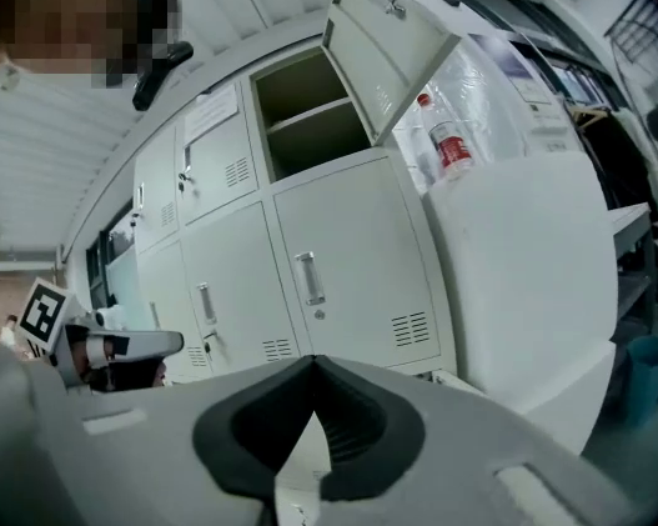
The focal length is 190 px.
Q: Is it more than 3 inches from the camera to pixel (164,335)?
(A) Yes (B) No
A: A
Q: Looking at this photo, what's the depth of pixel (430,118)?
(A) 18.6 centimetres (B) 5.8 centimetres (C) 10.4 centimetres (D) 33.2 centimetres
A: D
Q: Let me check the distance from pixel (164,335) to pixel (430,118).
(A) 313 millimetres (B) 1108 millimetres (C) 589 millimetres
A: C
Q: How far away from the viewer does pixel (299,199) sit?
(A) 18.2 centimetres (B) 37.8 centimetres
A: B
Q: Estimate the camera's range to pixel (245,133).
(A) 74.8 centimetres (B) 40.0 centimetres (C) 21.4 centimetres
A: B
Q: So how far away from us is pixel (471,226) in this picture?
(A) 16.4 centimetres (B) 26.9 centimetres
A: B
